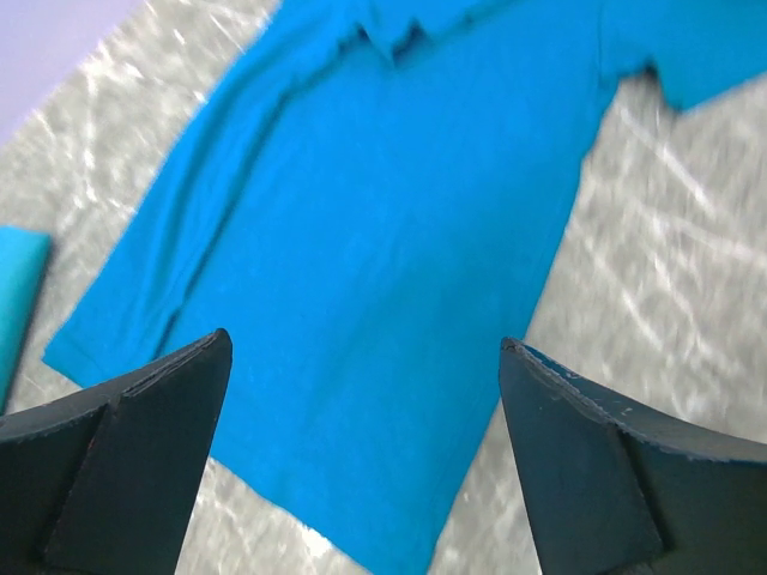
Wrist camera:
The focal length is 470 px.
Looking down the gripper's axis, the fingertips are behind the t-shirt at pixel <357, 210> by 8.0 inches.
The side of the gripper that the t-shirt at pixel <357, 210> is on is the left.
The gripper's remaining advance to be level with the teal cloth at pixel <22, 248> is 8.2 inches.
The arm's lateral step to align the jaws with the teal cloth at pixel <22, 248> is 12.6 inches to the left.
